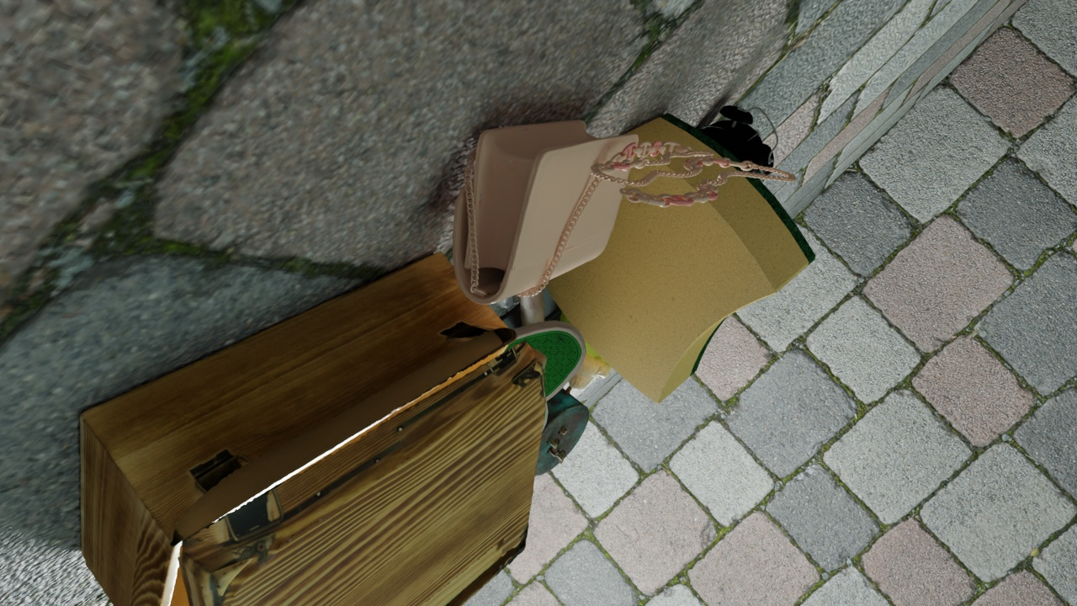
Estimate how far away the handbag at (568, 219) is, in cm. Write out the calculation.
Edges: (470, 299), (767, 167)
Physical size ≈ 21.8 cm
Size in pixels = √((767 - 470)² + (299 - 167)²) = 325 px
Focal length ≈ 770 px
Distance = focal length · physical size / size in pixels = 770 · 21.8 / 325 = 51.6 cm
